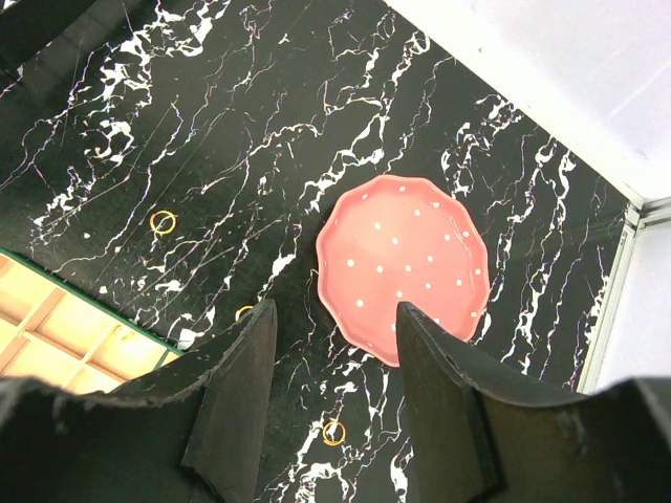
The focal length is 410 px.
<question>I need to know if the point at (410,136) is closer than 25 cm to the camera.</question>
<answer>No.</answer>
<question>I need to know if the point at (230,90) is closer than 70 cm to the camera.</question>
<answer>Yes.</answer>
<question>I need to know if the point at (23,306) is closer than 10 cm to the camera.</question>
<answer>No.</answer>
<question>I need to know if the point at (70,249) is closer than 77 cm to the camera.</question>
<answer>Yes.</answer>
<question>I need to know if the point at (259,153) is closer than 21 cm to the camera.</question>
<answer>No.</answer>
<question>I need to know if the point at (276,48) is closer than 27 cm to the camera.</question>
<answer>No.</answer>
